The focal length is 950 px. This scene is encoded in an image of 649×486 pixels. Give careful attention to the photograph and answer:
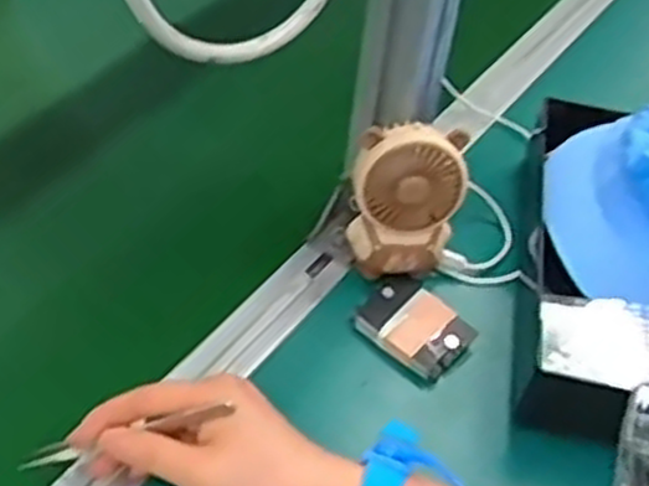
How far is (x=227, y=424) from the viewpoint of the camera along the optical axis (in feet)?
1.612

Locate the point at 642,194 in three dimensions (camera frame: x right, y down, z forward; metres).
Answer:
(0.211, -0.032, 0.634)

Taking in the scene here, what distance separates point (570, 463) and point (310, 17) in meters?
0.341

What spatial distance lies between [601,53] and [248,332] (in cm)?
51.3

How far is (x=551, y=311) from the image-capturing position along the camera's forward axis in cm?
63.1

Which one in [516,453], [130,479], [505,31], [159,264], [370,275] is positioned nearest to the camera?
[130,479]

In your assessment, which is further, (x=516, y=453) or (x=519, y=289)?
(x=519, y=289)

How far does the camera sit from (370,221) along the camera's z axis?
2.044ft

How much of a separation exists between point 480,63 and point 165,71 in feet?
1.434

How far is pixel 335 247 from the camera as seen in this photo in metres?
0.682

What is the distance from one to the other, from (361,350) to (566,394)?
0.454ft

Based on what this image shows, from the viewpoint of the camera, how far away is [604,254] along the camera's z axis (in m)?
0.654

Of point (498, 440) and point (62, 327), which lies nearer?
point (498, 440)

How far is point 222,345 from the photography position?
0.643 metres

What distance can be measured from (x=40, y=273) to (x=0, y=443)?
143 millimetres

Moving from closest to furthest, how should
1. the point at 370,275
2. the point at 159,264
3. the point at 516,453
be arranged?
the point at 516,453
the point at 370,275
the point at 159,264

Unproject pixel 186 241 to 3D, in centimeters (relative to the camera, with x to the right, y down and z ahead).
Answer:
(-11.0, -0.1, 75.6)

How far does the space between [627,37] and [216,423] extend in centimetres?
61.7

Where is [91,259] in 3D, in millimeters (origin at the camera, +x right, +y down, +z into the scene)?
(-188, 14, 760)

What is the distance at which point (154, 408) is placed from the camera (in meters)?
0.501

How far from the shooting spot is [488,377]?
62.0 centimetres

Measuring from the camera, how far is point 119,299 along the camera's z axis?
2.523 ft
